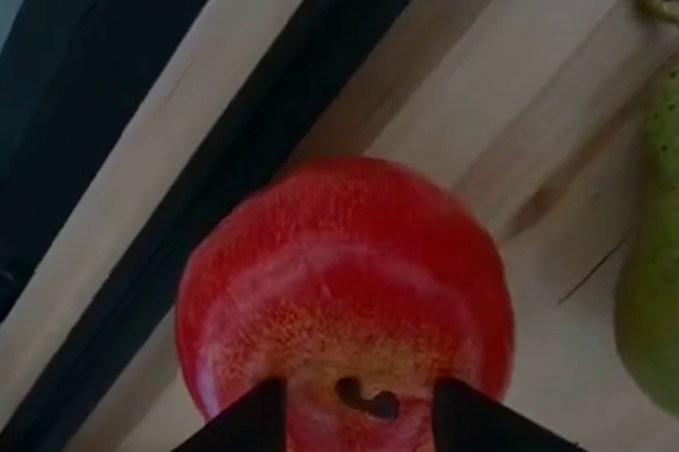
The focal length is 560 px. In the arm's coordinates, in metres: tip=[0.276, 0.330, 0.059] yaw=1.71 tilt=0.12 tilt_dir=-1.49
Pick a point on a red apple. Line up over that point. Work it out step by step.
Red apple: at (342, 315)
Where the gripper would land: (369, 407)
Gap right in the picture ~ -0.005 m
Gap up in the picture ~ 0.020 m
Picture right, in the arm's axes = (cos(yaw), sin(yaw)) = (cos(1.71), sin(1.71)) = (-0.139, 0.990)
Picture up, in the arm's axes = (-sin(yaw), cos(yaw)) = (-0.990, -0.139)
Move = gap right * picture right + gap up * picture up = -0.005 * (-0.139, 0.990) + 0.020 * (-0.990, -0.139) = (-0.019, -0.008) m
Target = tip + move = (0.276, 0.330) + (-0.019, -0.008) = (0.257, 0.322) m
Length of the move = sqrt((-0.019)**2 + (-0.008)**2) = 0.021 m
Lined up before moving (within 0.02 m)? 0.021 >= 0.02, so no
